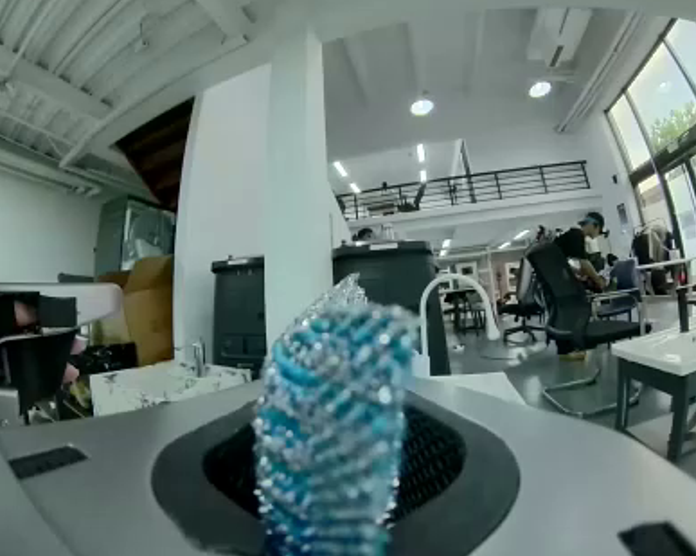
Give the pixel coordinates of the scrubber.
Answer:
(330, 454)

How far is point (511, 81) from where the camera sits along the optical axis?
4.208 meters

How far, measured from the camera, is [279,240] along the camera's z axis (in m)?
1.073

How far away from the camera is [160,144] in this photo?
2239 mm

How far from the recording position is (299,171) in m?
1.067

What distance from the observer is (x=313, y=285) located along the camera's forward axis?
40.99 inches

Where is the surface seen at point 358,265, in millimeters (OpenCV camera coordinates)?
(52, -59, 1295)

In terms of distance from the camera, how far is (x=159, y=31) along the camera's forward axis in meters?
1.184

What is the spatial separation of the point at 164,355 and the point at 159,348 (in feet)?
0.200

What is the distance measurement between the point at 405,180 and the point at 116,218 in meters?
5.857

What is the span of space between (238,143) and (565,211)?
6.499m

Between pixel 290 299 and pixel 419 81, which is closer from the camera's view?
pixel 290 299

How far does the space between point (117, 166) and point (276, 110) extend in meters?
2.777

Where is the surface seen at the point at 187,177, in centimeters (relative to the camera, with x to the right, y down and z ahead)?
(-107.6, -65.2, 157.5)

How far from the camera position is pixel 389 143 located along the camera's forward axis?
18.574 ft

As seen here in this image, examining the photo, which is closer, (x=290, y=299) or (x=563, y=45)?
(x=290, y=299)

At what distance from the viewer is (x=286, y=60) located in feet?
3.731

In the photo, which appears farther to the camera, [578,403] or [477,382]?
[578,403]
